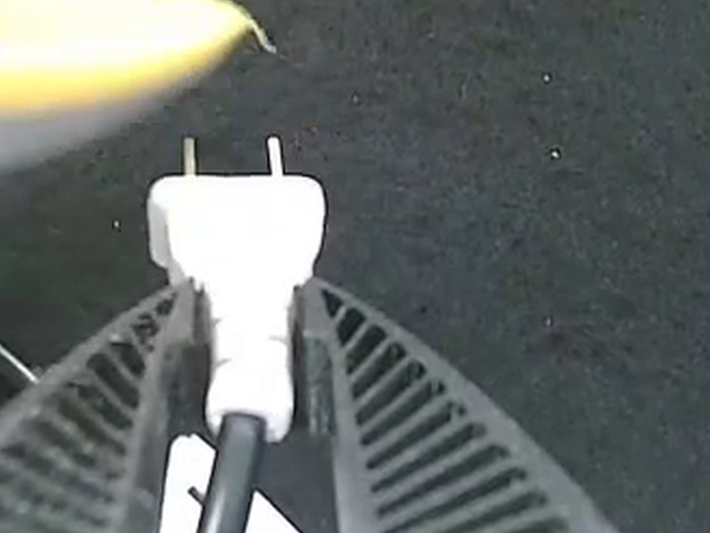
When point (678,413) and the white two-prong plug at (234,231) are compared by camera distance, the farther is point (678,413).
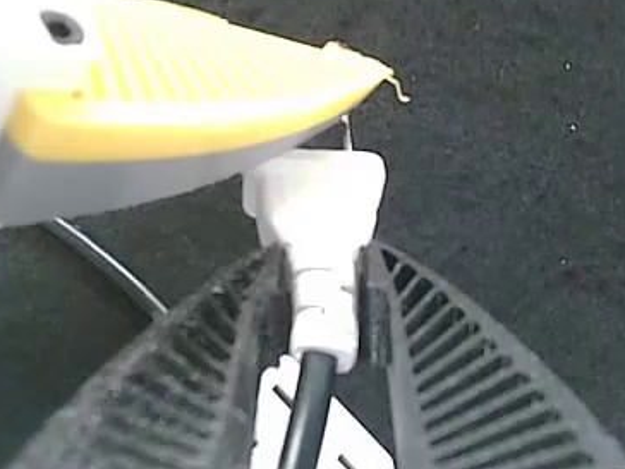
When the white two-prong plug at (316,201) and point (84,349) are compared by camera distance, the farther is point (84,349).
